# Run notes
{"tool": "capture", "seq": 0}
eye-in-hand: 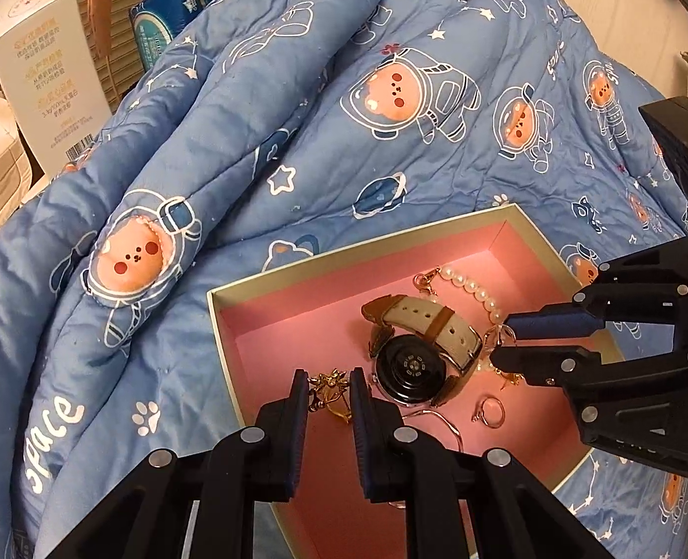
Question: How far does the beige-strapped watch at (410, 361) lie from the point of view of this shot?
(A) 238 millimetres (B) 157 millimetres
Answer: (B)

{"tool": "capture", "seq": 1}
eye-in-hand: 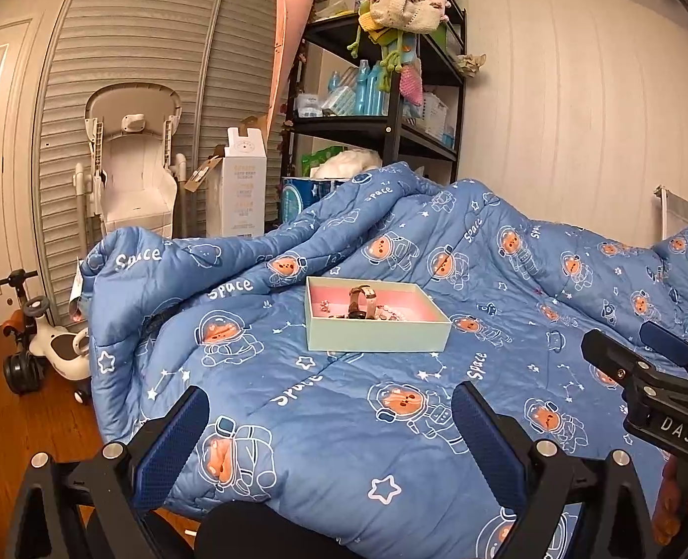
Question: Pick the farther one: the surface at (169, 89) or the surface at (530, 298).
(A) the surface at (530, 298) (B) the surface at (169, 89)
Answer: (B)

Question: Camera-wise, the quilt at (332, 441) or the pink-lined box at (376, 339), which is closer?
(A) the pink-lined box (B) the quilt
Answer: (B)

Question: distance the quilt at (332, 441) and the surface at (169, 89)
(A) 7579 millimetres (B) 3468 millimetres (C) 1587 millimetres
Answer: (C)

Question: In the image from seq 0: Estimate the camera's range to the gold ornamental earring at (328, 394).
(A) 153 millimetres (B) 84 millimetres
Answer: (A)

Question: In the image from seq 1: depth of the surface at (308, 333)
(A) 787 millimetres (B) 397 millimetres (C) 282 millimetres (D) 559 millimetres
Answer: (B)

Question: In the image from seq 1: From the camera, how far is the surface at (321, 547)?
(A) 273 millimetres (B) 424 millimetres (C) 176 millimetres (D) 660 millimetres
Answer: (C)

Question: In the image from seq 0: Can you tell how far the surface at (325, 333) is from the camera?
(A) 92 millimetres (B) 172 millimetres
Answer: (B)

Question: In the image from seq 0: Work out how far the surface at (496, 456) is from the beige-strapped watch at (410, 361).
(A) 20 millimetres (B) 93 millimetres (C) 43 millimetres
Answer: (B)

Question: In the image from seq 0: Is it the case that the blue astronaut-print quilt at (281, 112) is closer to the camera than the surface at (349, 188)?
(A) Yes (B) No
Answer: (A)

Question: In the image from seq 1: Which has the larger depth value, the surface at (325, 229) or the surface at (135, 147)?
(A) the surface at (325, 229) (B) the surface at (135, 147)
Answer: (B)

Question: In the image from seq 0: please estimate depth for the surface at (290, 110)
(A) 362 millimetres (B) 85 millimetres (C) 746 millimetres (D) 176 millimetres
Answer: (D)

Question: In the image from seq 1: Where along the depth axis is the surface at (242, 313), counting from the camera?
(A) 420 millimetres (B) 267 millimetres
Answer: (A)

